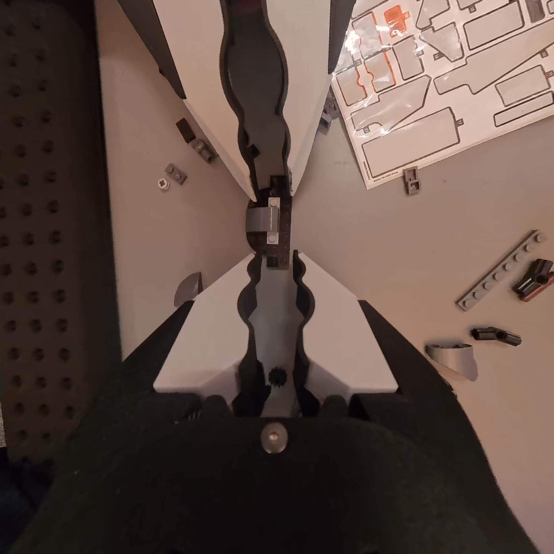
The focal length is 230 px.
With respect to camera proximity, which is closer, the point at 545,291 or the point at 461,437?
the point at 461,437

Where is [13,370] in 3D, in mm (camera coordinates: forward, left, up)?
(179, 203, -72)

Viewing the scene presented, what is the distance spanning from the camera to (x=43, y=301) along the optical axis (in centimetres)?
17.2

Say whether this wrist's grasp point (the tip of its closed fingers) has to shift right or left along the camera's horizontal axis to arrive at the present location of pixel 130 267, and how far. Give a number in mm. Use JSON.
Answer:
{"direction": "left", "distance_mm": 117}

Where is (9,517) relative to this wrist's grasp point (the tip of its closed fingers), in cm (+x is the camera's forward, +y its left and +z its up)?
(0.2, 17.9, -17.5)

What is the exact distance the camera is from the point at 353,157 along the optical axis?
16.0cm

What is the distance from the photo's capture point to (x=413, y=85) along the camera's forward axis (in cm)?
15.0

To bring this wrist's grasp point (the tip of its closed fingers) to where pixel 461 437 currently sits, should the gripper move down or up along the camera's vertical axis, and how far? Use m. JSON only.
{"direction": "down", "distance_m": 0.052}

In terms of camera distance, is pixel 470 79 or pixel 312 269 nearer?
pixel 312 269

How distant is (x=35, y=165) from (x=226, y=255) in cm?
15.3

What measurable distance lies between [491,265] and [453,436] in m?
0.144

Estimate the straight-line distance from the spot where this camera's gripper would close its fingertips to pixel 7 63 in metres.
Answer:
0.242

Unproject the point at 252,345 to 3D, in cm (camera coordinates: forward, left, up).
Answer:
(7.5, 0.8, -2.2)

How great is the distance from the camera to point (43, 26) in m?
0.165

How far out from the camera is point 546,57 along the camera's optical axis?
0.453 ft

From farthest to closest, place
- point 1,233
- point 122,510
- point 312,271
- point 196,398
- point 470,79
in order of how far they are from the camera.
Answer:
point 1,233
point 470,79
point 312,271
point 196,398
point 122,510

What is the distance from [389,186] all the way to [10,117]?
0.910 ft

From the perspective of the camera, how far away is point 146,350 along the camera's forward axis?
0.072 m

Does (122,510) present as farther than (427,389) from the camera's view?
No

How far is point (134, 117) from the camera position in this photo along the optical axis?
18.0cm

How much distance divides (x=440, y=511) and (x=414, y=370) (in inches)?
1.29

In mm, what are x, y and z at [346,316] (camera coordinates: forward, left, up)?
(86, -26, -15)

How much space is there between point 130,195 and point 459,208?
237mm

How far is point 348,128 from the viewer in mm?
157

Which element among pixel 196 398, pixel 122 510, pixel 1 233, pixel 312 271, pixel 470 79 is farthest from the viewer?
pixel 1 233

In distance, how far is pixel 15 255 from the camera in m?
0.175

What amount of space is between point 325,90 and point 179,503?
0.493 feet
